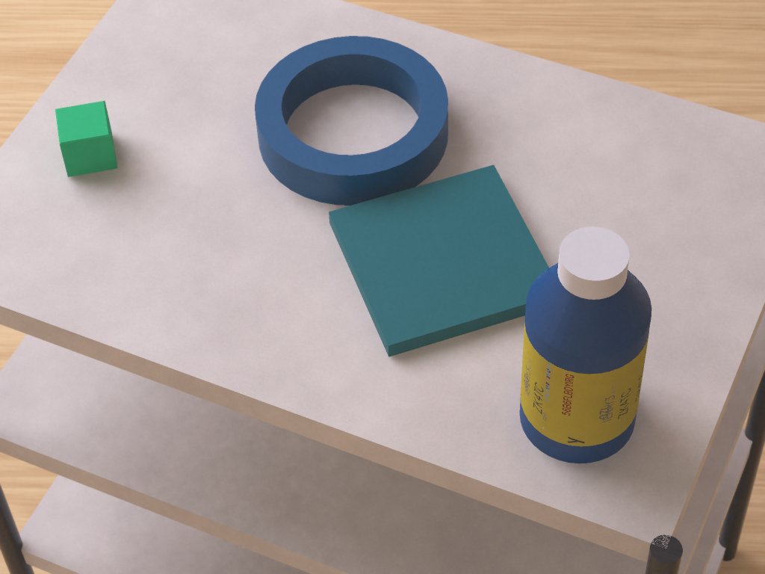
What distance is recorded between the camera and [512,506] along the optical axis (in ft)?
2.705

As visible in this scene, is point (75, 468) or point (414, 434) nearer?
point (414, 434)

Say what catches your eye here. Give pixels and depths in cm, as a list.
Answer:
- block (86,138): 92.7 cm

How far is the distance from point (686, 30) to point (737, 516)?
0.573 m

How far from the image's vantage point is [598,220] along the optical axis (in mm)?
917

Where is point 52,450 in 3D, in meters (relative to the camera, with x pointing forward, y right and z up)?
(1.008, -0.191, -0.095)

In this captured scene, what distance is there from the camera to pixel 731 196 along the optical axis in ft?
3.033

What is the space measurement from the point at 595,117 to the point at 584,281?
246 mm

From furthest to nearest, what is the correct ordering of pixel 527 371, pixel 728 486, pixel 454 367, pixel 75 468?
pixel 728 486, pixel 75 468, pixel 454 367, pixel 527 371

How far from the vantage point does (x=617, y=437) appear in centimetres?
81.6

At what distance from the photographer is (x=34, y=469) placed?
1.361m

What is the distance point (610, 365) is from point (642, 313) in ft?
0.088

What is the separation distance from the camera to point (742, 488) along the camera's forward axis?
121.4 centimetres

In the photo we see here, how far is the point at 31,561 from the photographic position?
44.88 inches

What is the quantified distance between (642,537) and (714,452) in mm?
209

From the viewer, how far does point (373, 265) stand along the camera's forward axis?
89.0 centimetres

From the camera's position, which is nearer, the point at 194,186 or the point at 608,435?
the point at 608,435

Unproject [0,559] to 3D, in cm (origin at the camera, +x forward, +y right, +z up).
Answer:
(131.3, -28.9, -20.6)
